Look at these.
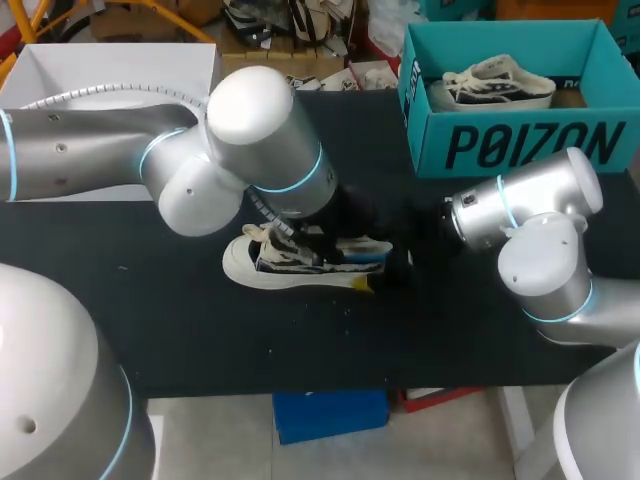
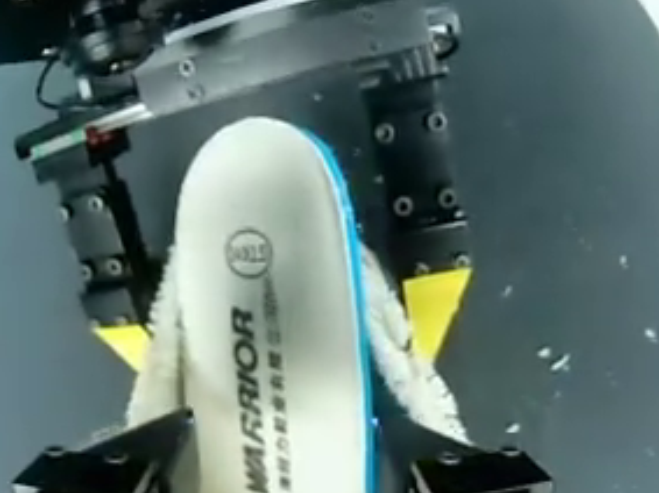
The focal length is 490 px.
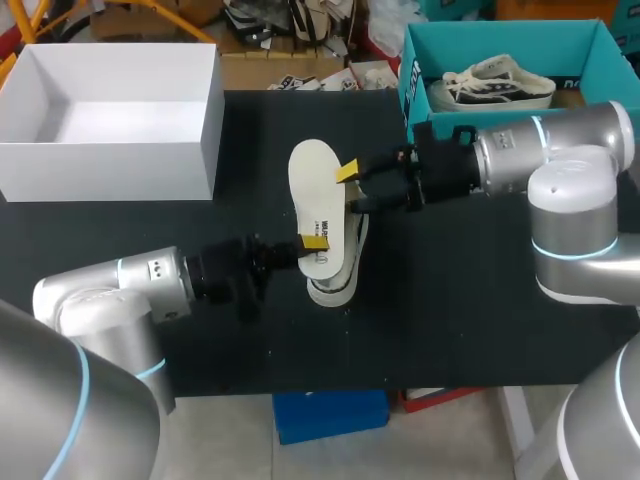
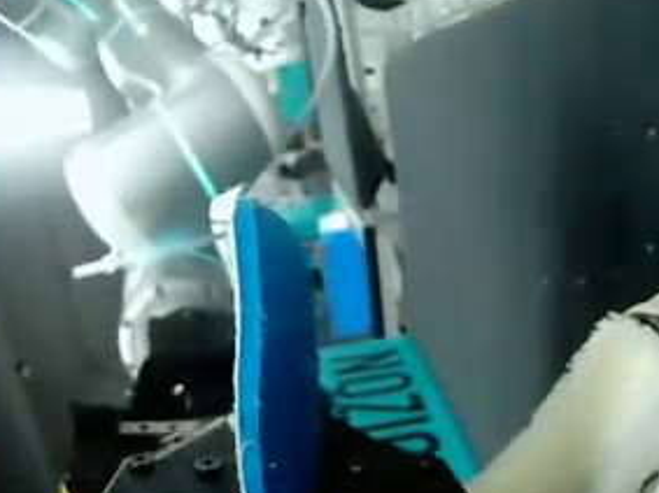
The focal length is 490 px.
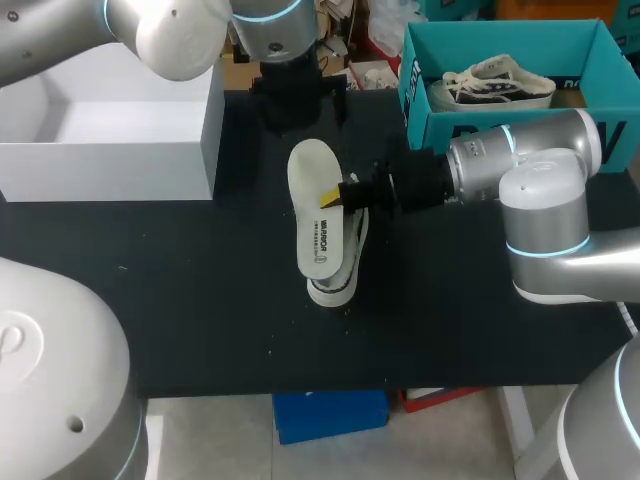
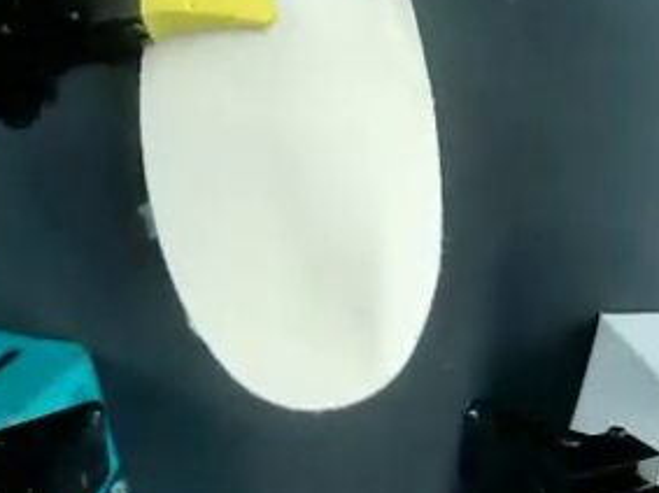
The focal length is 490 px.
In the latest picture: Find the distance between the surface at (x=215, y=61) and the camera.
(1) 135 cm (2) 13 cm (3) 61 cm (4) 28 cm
2
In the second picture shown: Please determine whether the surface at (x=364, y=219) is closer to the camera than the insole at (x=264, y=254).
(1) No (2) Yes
1
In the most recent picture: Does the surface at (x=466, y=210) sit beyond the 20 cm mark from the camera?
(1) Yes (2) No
1
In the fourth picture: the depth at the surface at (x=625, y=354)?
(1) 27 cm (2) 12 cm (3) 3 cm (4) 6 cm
2
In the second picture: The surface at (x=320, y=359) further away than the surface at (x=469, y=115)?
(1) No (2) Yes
1
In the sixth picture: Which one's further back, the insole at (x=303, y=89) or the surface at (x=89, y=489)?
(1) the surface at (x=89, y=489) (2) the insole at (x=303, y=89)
2
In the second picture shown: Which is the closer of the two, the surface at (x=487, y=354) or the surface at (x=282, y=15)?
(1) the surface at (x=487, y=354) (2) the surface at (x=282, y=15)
2
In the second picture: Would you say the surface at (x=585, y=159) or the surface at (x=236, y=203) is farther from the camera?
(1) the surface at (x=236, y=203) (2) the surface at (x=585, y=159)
2
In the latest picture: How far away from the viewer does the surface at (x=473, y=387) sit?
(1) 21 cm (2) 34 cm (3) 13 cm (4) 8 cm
2
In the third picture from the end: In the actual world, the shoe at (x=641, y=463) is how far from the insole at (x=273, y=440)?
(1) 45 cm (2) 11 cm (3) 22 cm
2
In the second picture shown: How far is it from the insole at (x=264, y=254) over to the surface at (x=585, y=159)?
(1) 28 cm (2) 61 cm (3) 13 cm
3
